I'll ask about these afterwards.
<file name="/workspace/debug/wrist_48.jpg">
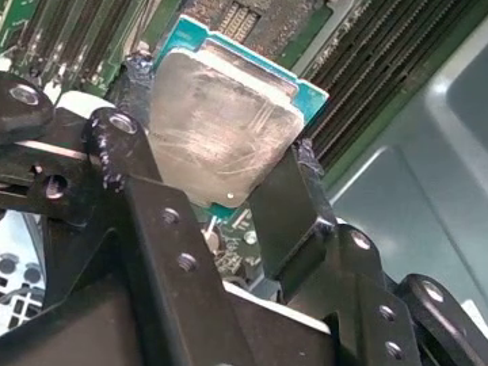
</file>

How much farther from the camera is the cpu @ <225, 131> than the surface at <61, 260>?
The cpu @ <225, 131> sits 46mm further back.
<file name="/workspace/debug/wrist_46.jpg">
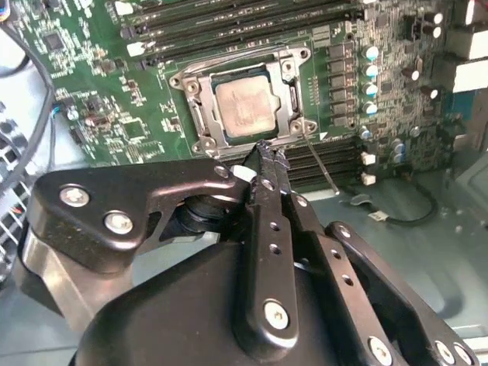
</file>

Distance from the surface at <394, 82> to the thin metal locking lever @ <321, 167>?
Roughly 85mm.
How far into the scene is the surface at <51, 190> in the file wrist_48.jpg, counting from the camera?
It's about 103mm away.
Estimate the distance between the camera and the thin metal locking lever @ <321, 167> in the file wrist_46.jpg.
Depth: 262mm.
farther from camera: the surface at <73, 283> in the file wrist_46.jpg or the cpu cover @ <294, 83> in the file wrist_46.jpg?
The cpu cover @ <294, 83> in the file wrist_46.jpg is further.
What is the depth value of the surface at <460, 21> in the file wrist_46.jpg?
The surface at <460, 21> in the file wrist_46.jpg sits about 192mm away.
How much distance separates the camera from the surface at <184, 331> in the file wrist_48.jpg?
It's 66mm away.
